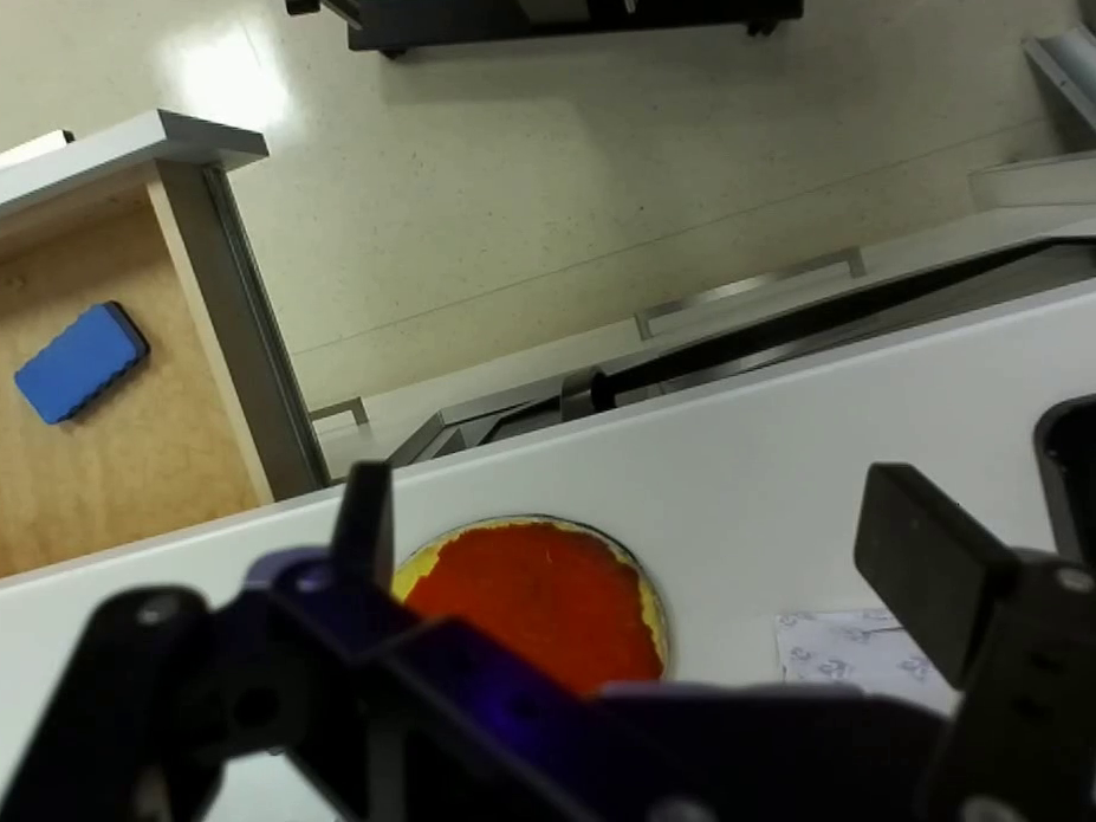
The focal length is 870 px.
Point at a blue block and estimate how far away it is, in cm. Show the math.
Position in the image: (101, 347)
Edges: (58, 335), (103, 388)
Span in pixels = √((103 − 58)² + (388 − 335)²) = 70 px
True span ≈ 5.6 cm
Distance = focal length × true span ÷ span in pixels = 870 × 5.6 ÷ 70 = 69.6 cm
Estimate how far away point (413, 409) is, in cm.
117.1
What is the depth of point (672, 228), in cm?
141.6
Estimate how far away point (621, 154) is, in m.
1.407
